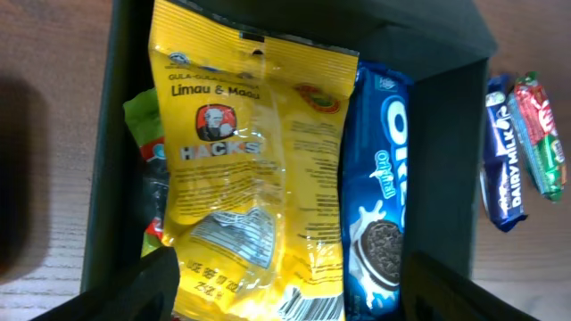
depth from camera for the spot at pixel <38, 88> 157 millimeters
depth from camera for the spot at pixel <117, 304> 63 millimeters
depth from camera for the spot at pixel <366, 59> 188 millimeters
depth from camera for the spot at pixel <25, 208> 156 millimeters
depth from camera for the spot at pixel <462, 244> 173 millimeters
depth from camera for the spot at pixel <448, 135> 190 millimeters
